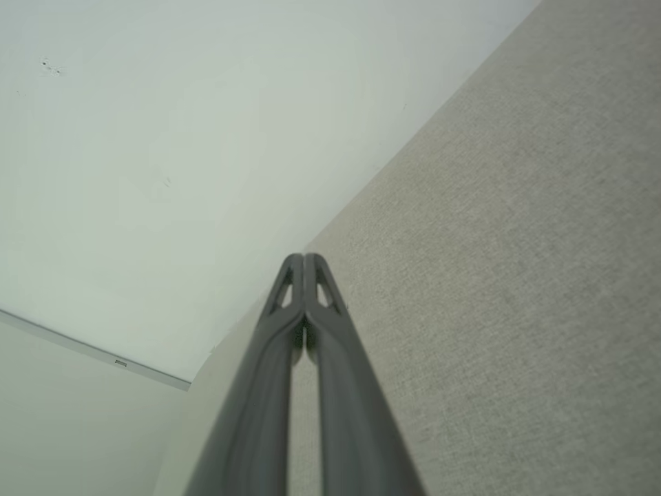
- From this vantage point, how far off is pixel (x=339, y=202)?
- 67.4cm
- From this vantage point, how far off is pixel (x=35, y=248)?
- 72.1cm
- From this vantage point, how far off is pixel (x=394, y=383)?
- 23.6cm
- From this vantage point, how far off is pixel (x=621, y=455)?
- 13.5cm
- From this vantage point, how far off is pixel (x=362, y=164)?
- 62.7cm
